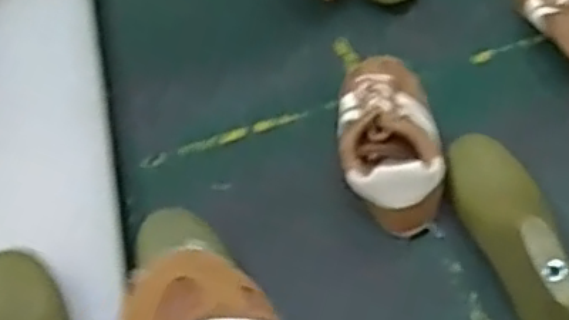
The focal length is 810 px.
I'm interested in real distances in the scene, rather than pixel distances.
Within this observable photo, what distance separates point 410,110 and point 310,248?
0.569 feet

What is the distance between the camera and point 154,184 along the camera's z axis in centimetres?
84.4

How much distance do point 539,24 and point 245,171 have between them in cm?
35.7

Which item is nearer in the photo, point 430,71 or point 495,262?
point 495,262

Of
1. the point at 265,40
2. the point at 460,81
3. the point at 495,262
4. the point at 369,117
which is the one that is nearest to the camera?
the point at 495,262

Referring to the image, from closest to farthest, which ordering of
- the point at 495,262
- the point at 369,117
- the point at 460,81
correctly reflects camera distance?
the point at 495,262, the point at 369,117, the point at 460,81

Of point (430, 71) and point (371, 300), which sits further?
point (430, 71)

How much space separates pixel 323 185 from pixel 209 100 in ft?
0.606

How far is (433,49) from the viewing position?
931mm

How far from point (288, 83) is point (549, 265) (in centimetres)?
41.2

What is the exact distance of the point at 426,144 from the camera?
2.552ft

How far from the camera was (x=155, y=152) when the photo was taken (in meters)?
0.874

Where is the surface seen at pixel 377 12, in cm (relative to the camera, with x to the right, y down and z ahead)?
(11.4, -18.2, 98.2)

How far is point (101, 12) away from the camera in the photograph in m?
1.034

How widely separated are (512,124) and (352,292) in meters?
0.239

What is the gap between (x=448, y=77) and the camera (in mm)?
876

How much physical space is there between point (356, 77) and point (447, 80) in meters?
0.107

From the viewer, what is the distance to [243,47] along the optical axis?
0.954m

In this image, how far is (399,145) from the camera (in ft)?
2.536

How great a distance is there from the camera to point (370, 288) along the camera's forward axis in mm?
725

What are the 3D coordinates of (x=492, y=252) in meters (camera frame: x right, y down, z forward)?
(0.184, 0.082, 0.708)

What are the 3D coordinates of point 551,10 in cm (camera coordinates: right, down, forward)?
(29.2, -16.3, 84.9)
